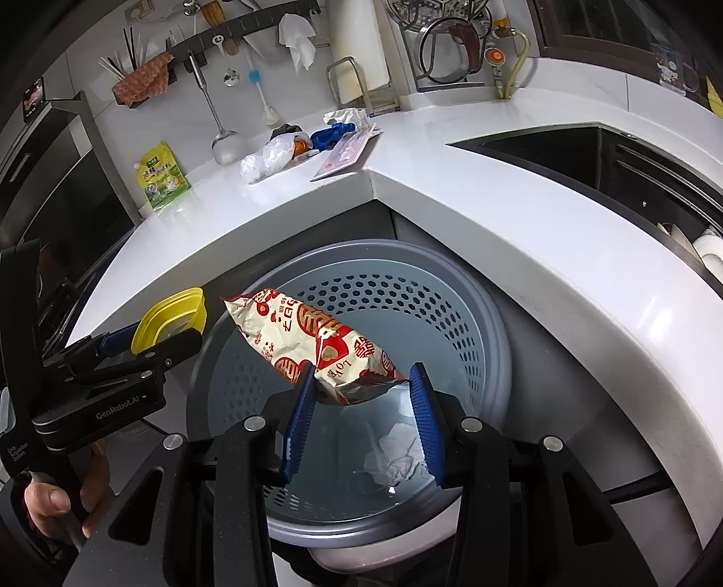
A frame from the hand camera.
point [209, 391] distance from lens	22.7 cm
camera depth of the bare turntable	not in view
red-and-white snack wrapper position in the image	[316, 339]
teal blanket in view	no
est. distance point [378, 233] to point [205, 357]	23.6 cm
